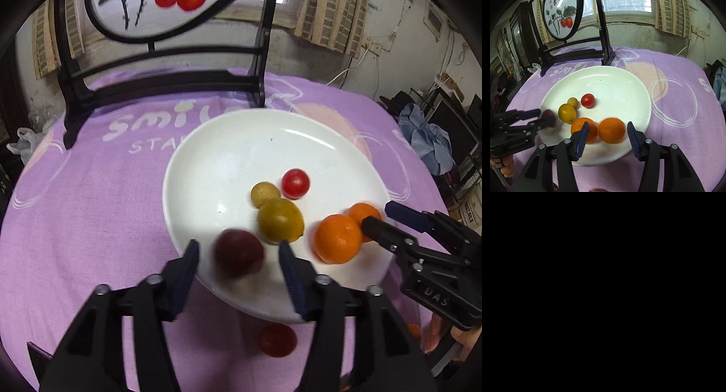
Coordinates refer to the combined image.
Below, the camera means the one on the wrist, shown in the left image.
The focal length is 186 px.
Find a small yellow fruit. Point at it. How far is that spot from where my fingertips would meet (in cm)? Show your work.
Where the fingertips would meet: pixel (237, 247), depth ~ 13.1 cm
Small yellow fruit: pixel (265, 194), depth ~ 16.4 cm
Ahead = object depth - fingertip depth = 16.4 - 13.1 = 3.3 cm
Right of the fingertips ~ 2.5 cm
Down from the fingertips ~ -3.9 cm
Total distance = sqrt(ahead**2 + right**2 + down**2) = sqrt(3.3**2 + 2.5**2 + (-3.9)**2) = 5.7 cm
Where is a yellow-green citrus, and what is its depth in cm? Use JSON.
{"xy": [280, 219], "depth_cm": 13.8}
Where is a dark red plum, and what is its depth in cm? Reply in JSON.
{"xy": [239, 253], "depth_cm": 11.6}
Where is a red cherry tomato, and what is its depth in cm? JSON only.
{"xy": [295, 183], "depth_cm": 17.5}
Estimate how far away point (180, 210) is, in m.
0.152
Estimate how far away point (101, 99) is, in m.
0.231
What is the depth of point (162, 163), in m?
0.200
